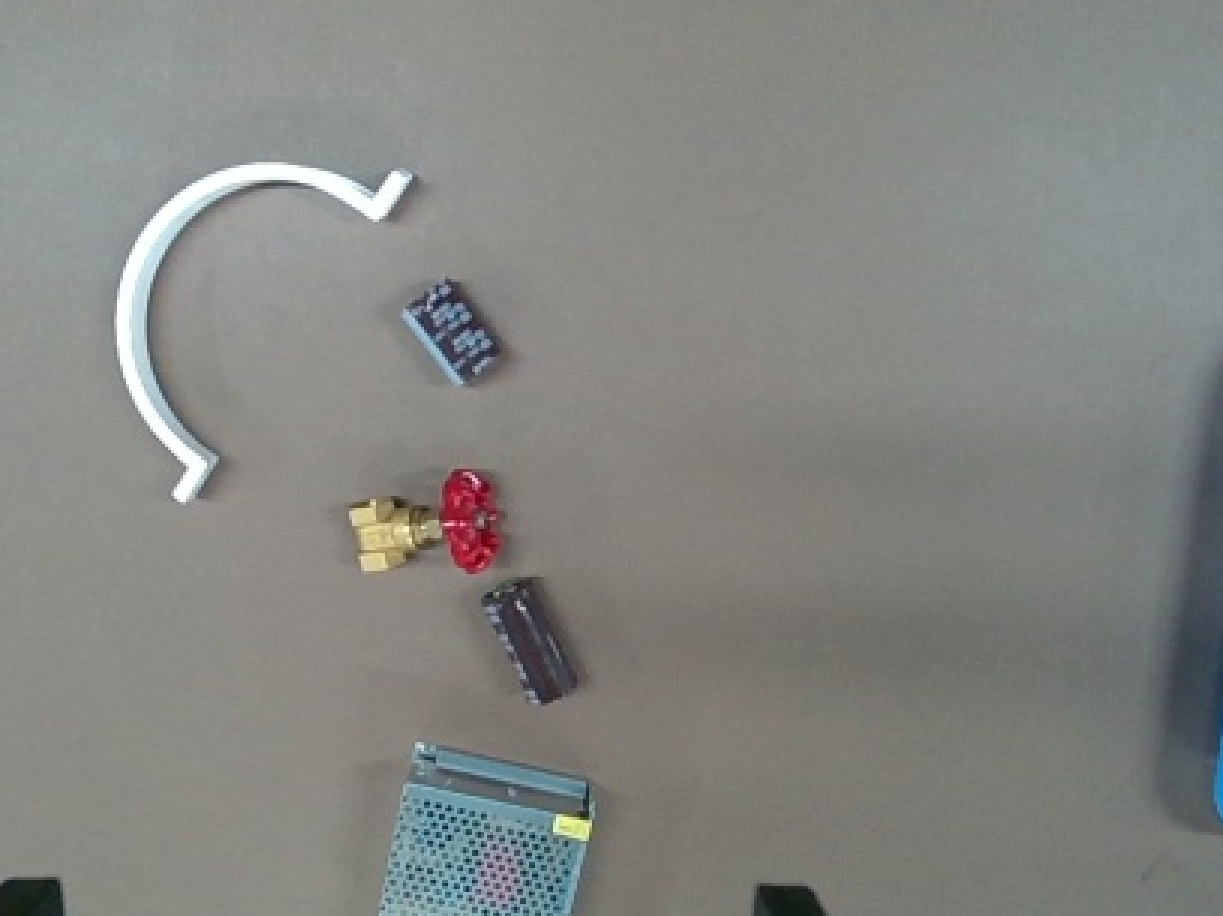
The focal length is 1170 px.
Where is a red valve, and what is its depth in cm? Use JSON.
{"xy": [467, 497], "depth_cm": 56.8}
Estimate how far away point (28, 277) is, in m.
0.601
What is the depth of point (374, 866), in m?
0.650
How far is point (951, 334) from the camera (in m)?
0.578
